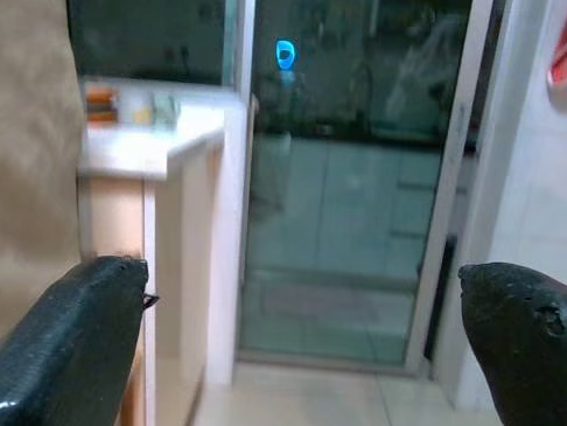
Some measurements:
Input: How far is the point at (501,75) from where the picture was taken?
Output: 114.4 centimeters from the camera.
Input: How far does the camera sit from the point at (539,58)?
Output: Roughly 103.6 centimeters.
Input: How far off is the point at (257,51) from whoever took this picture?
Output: Its depth is about 113.4 centimeters.
